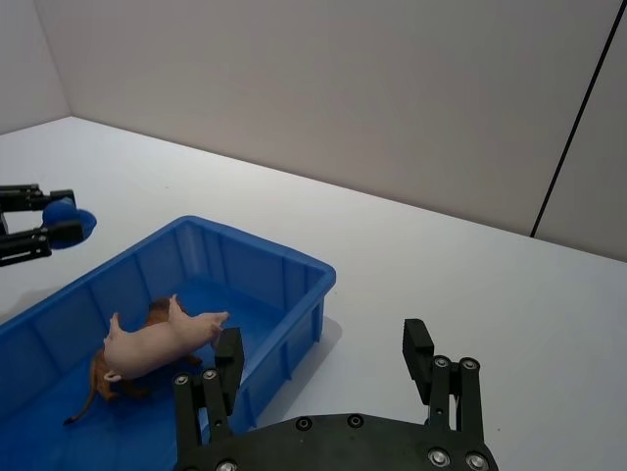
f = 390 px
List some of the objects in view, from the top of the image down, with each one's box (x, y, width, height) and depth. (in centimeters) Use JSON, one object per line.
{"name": "blue plastic bin", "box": [0, 217, 335, 254], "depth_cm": 37.2}
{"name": "pink pig figurine", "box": [104, 294, 125, 89], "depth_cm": 27.6}
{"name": "brown animal figurine", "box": [64, 298, 138, 127], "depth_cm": 32.9}

